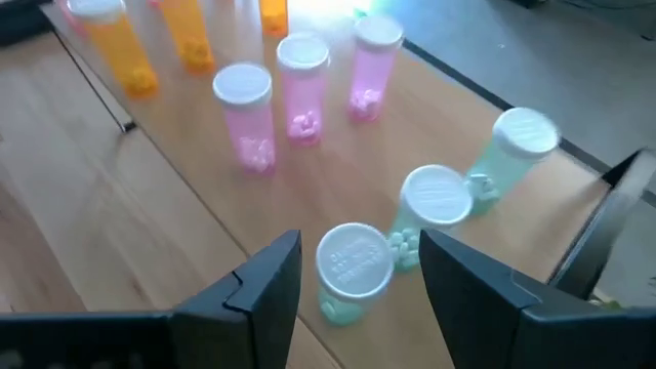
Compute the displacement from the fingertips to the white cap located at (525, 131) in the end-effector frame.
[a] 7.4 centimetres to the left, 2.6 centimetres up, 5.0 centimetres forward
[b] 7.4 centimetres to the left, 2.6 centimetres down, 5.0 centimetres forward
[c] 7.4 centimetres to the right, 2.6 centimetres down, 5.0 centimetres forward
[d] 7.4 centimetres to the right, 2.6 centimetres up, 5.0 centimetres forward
d
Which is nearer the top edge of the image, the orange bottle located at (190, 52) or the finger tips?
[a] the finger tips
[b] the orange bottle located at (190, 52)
b
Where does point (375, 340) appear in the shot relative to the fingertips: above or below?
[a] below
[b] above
a
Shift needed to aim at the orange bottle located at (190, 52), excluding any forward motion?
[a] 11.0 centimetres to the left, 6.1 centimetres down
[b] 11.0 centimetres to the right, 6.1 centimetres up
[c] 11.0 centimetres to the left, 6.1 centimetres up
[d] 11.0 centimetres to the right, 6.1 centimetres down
c
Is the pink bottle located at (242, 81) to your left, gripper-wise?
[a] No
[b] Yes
b
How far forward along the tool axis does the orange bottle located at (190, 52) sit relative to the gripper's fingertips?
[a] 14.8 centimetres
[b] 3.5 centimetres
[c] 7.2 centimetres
a
